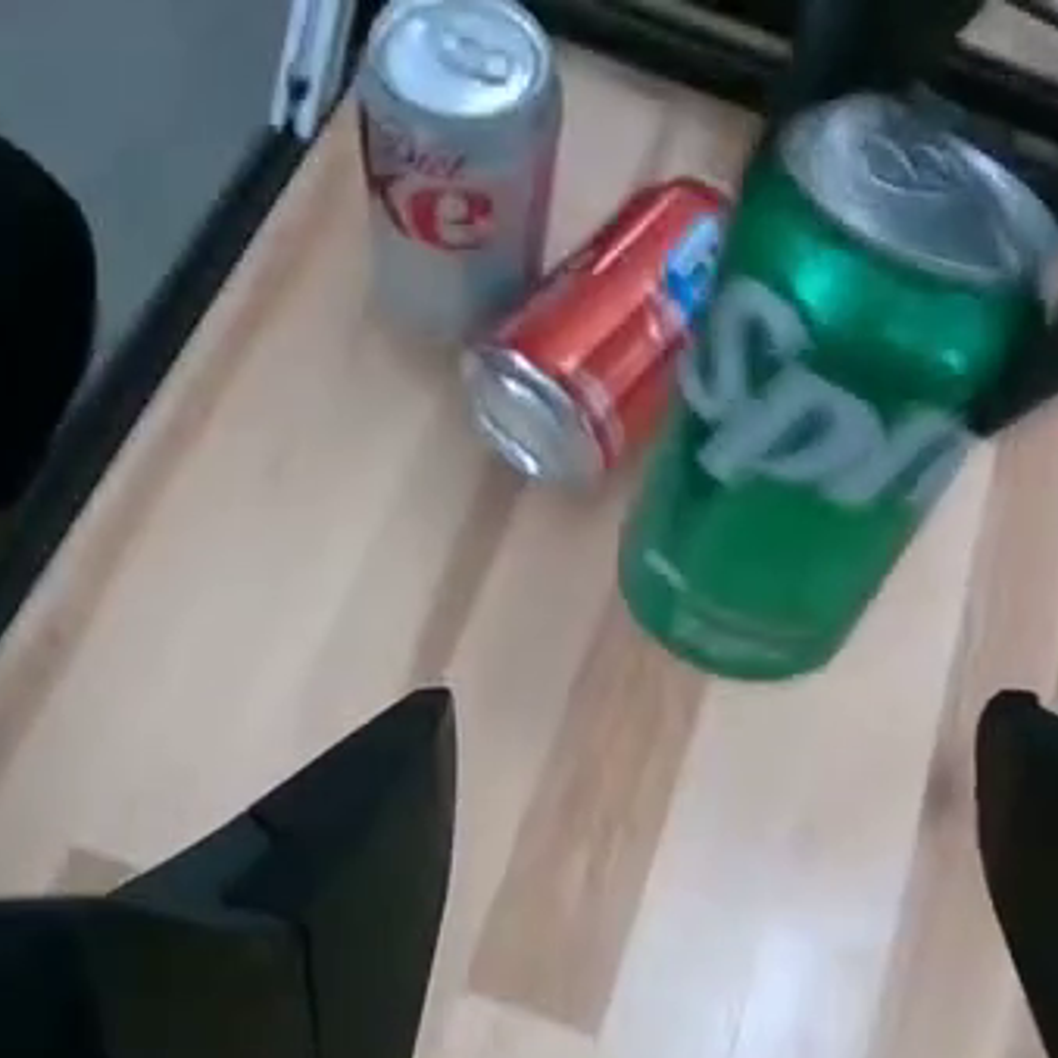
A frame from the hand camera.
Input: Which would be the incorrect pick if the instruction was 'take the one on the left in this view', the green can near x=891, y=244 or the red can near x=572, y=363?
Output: The green can.
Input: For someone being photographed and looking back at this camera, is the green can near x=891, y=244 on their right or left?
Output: Left.
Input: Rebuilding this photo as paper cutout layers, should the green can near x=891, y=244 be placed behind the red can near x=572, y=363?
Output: No.
